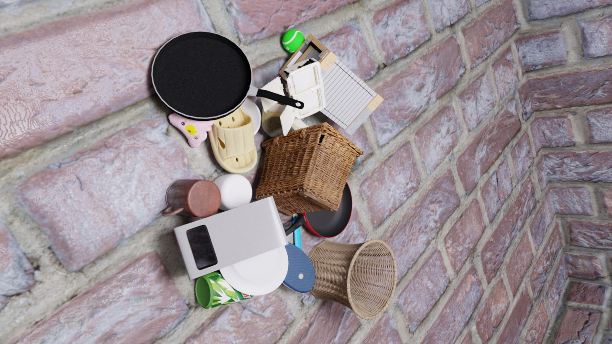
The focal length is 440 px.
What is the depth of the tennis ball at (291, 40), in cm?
126.4
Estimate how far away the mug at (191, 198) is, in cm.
101.1
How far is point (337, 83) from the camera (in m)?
1.20
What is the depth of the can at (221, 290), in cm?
109.6
